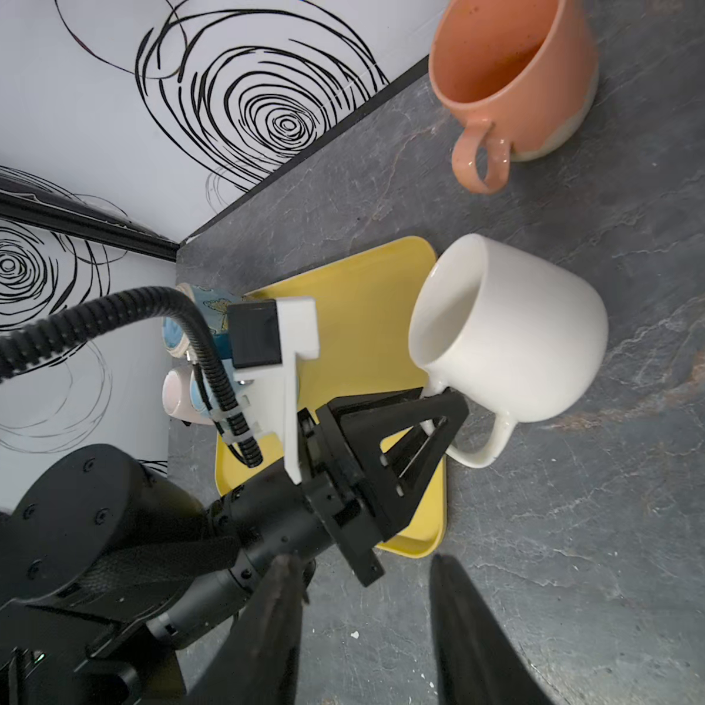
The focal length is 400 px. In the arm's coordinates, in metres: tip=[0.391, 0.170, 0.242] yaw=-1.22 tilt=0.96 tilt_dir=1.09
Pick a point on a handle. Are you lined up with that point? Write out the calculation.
Handle: at (477, 136)
Spot straight below the gripper: (600, 480)
Gap right in the image ≈ -0.030 m
Gap up in the image ≈ 0.204 m
Image right, in the arm's axes = (cos(yaw), sin(yaw)) = (cos(-1.22), sin(-1.22)) = (0.344, -0.939)
Image up, in the arm's axes = (-sin(yaw), cos(yaw)) = (0.939, 0.344)
Move = gap right * image right + gap up * image up = -0.030 * (0.344, -0.939) + 0.204 * (0.939, 0.344) = (0.181, 0.098) m
Goal = tip + move = (0.391, 0.170) + (0.181, 0.098) = (0.572, 0.268) m
Distance to move = sqrt(0.181^2 + 0.098^2) = 0.206 m
Lined up (within 0.02 m)? 0.206 >= 0.02, so no
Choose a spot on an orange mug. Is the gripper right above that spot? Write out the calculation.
Orange mug: at (512, 40)
Spot straight below the gripper: (600, 480)
Gap right in the image ≈ -0.015 m
Gap up in the image ≈ 0.285 m
Image right, in the arm's axes = (cos(yaw), sin(yaw)) = (cos(-1.22), sin(-1.22)) = (0.344, -0.939)
Image up, in the arm's axes = (-sin(yaw), cos(yaw)) = (0.939, 0.344)
Move = gap right * image right + gap up * image up = -0.015 * (0.344, -0.939) + 0.285 * (0.939, 0.344) = (0.262, 0.112) m
Goal = tip + move = (0.391, 0.170) + (0.262, 0.112) = (0.653, 0.282) m
Distance to move = sqrt(0.262^2 + 0.112^2) = 0.285 m
Lined up (within 0.02 m)? 0.285 >= 0.02, so no
